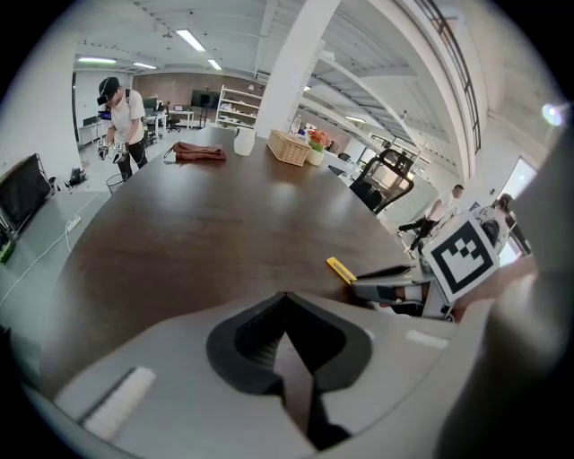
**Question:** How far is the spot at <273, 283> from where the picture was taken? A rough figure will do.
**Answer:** 17 cm.

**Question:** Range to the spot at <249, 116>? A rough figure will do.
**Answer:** 406 cm.

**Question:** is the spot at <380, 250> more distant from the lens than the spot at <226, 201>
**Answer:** Yes.

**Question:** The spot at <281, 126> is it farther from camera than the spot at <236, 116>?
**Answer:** No.

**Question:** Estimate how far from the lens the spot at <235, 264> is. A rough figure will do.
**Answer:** 17 cm.

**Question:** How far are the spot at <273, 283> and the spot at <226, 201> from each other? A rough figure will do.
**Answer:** 18 cm.

